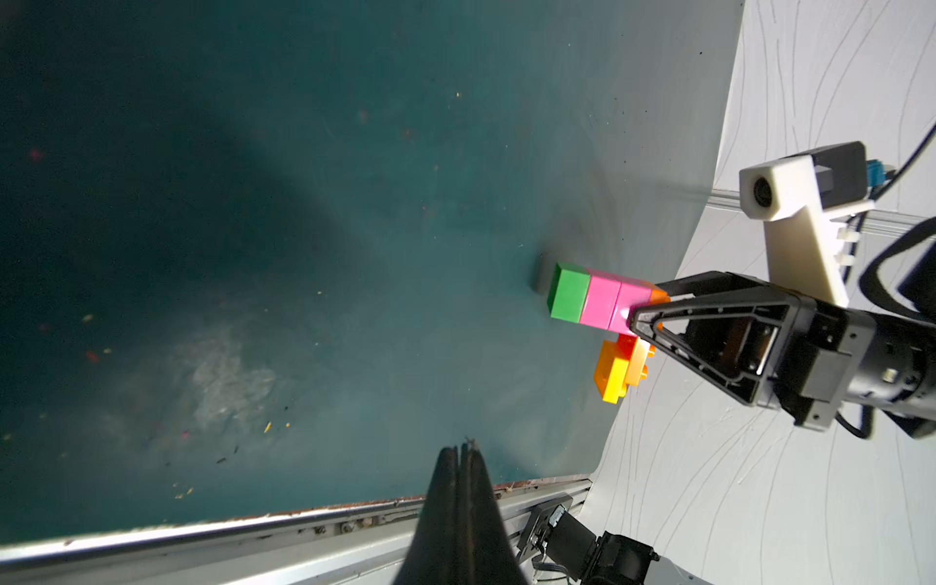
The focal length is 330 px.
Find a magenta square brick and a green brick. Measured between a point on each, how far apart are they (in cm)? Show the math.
Magenta square brick: pixel (602, 287), depth: about 21.3 cm
Green brick: pixel (570, 279), depth: about 21.4 cm
Gap in the image plane: about 2.1 cm
Depth gap = 21.4 - 21.3 = 0.1 cm
Distance = sqrt(gap in the image plane^2 + depth gap^2) = sqrt(2.1^2 + 0.1^2) = 2.1 cm
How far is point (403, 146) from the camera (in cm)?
12.5
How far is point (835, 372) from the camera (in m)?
0.17
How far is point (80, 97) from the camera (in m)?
0.07
